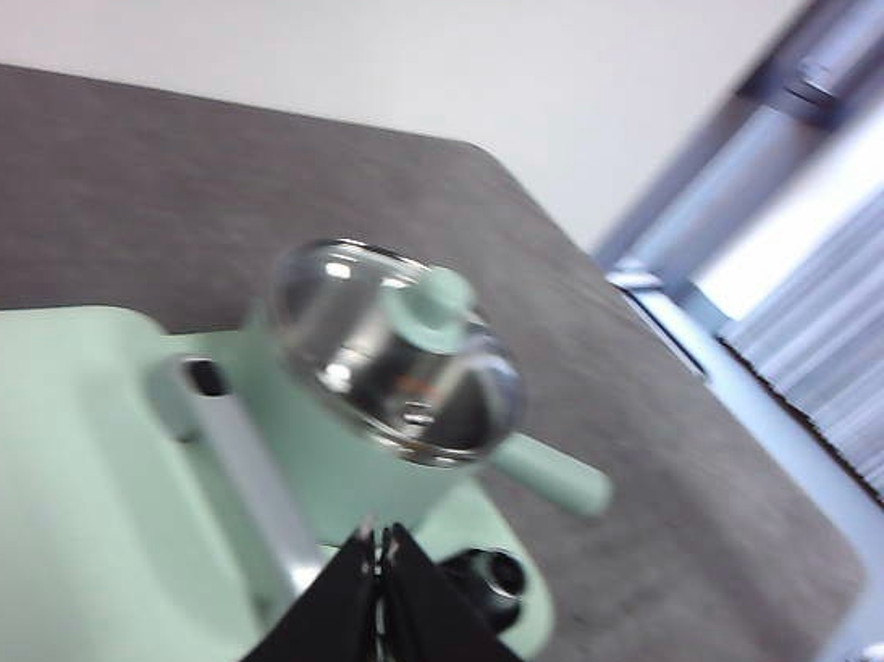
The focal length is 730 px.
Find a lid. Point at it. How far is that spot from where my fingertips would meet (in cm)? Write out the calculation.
Where the fingertips would meet: pixel (385, 549), depth: about 12.3 cm
Lid: pixel (378, 331), depth: about 37.9 cm
Forward = object depth - fingertip depth = 37.9 - 12.3 = 25.6 cm
Right of the fingertips: about -0.1 cm
Down from the fingertips: about -5.1 cm
Distance = sqrt(forward^2 + right^2 + down^2) = sqrt(25.6^2 + (-0.1)^2 + (-5.1)^2) = 26.1 cm
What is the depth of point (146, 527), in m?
0.308
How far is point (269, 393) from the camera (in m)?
0.358
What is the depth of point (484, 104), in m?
1.066
